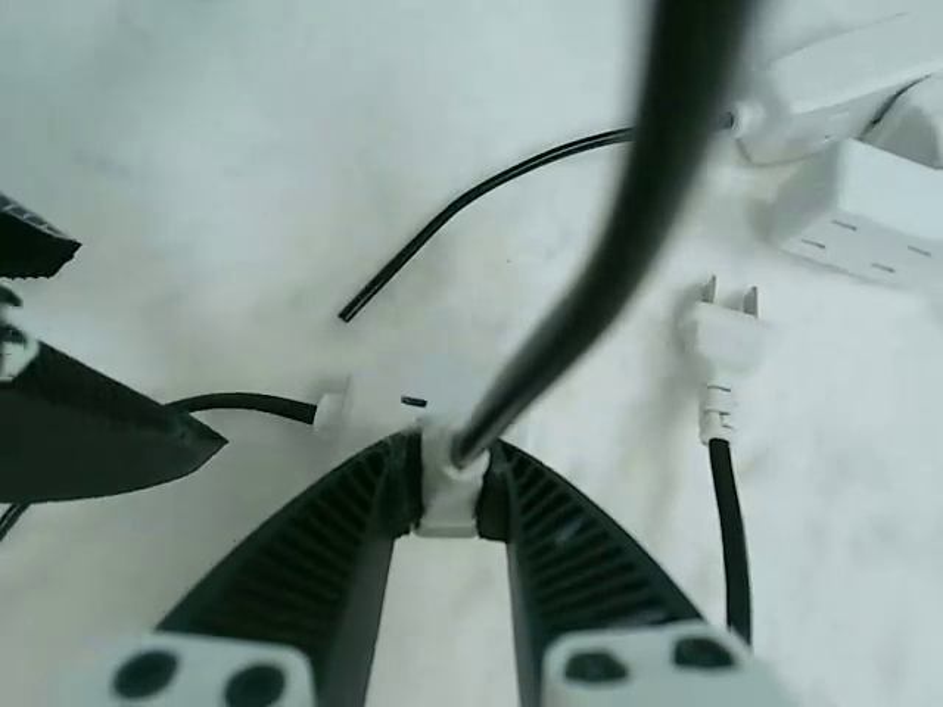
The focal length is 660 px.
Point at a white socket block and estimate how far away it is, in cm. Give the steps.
Position in the image: (859, 212)
Endpoints: (847, 270), (887, 151)
Apparent size = √((887 - 847)² + (270 - 151)²) = 126 px
Real size ≈ 3.2 cm
Depth = focal length × real size / apparent size = 660 × 3.2 / 126 = 16.8 cm
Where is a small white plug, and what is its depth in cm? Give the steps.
Position in the image: (722, 339)
Endpoints: (693, 364), (761, 351)
Apparent size = √((761 - 693)² + (364 - 351)²) = 69 px
Real size ≈ 1.8 cm
Depth = focal length × real size / apparent size = 660 × 1.8 / 69 = 17.2 cm
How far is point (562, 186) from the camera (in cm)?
19.5
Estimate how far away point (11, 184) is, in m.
0.190
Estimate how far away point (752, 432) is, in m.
0.178
